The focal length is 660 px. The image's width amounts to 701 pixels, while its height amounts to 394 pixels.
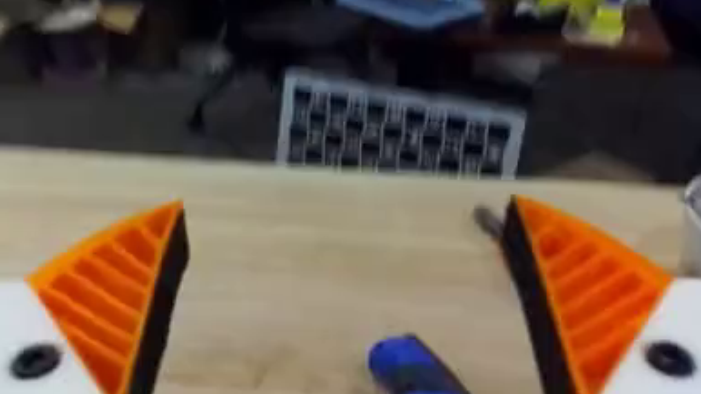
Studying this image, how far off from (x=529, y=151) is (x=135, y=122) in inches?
64.83

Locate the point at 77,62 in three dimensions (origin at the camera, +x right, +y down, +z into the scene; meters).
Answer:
(-1.323, -0.652, 3.170)

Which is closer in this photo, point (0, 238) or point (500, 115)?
point (0, 238)

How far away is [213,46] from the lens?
11.242 ft

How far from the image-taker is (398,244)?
624mm

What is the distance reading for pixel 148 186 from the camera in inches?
27.31

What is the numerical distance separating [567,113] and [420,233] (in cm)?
247.9

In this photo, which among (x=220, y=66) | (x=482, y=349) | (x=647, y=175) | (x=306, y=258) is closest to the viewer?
(x=482, y=349)

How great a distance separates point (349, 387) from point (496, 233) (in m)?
0.23

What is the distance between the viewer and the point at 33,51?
320.4 centimetres

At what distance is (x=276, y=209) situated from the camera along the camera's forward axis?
66.5 centimetres

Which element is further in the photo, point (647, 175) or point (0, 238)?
point (647, 175)

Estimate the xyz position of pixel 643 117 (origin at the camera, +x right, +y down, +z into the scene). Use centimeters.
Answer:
(127.0, -34.8, 289.7)

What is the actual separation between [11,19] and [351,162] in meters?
2.23

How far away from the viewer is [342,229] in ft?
2.10

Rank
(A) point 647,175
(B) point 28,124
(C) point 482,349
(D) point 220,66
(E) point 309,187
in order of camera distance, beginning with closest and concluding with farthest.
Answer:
(C) point 482,349, (E) point 309,187, (A) point 647,175, (B) point 28,124, (D) point 220,66

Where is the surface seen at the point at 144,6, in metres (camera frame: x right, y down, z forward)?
(-1.007, -0.933, 3.197)

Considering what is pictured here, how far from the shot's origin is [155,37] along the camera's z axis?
3.28m

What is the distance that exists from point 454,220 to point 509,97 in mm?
2471

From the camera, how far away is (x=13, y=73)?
3.22 m

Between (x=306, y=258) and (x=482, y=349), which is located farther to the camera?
(x=306, y=258)

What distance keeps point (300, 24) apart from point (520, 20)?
127.8 centimetres

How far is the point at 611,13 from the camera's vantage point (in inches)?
57.38
